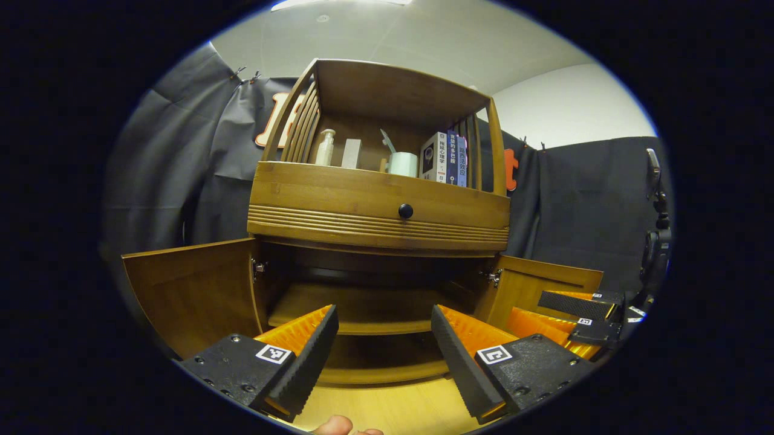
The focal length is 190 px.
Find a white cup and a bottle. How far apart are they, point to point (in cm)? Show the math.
White cup: at (404, 161), depth ≈ 47.0 cm
Bottle: at (326, 145), depth ≈ 51.4 cm
Offset in the image plane ≈ 23.4 cm
Depth offset = 51.4 − 47.0 = 4.4 cm
Straight-line distance = √(offset in the image plane² + depth offset²) = √(23.4² + 4.4²) = 23.8 cm
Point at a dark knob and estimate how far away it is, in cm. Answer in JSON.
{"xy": [404, 210], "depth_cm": 31.1}
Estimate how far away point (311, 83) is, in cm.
63.7
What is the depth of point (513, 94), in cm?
143.6
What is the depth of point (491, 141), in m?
0.430
